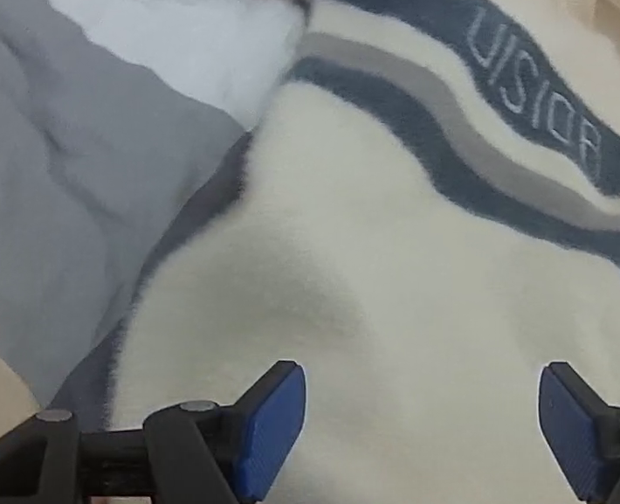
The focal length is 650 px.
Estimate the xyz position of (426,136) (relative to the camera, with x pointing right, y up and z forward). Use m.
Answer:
(0.057, 0.057, 0.323)

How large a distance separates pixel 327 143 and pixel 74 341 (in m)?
0.13

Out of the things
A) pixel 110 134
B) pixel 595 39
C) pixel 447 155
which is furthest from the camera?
pixel 595 39

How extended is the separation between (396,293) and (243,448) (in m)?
0.16

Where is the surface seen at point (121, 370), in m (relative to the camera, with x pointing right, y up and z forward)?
(-0.066, -0.041, 0.224)

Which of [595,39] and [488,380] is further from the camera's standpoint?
[595,39]

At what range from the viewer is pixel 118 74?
306 mm

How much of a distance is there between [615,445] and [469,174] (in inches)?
9.81

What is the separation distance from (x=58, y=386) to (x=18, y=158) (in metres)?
0.10

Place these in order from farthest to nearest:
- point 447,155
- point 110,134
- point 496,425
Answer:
point 447,155
point 110,134
point 496,425

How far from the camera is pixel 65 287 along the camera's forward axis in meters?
0.23

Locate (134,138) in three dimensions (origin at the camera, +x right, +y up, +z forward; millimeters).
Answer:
(-79, 49, 287)

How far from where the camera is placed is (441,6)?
38.4 cm

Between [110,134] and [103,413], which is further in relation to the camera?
[110,134]

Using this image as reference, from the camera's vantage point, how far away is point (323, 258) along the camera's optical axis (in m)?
0.24

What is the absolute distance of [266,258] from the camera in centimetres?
23.2

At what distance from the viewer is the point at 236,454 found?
0.343 feet

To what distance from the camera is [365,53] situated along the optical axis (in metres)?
0.34

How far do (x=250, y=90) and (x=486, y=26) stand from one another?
0.17 metres

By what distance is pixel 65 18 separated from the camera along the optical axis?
31.3 cm

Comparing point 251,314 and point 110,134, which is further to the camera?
point 110,134

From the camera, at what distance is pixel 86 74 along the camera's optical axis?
29.8 cm
